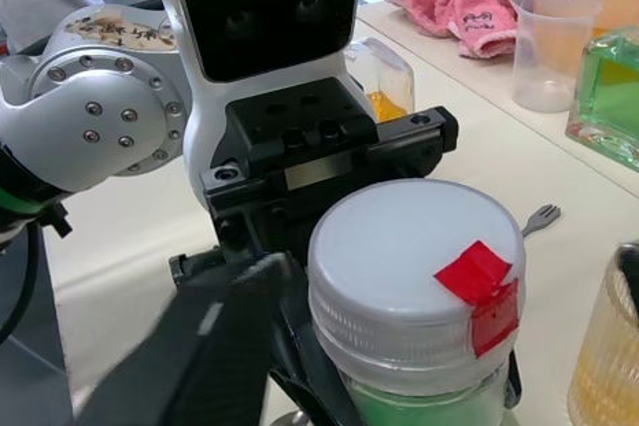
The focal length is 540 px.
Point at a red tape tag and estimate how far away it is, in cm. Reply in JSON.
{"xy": [473, 278], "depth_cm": 8.9}
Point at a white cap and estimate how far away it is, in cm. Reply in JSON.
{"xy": [391, 326], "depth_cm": 8.5}
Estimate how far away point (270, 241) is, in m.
0.144
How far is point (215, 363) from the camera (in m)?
0.068
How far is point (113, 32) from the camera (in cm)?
20.4
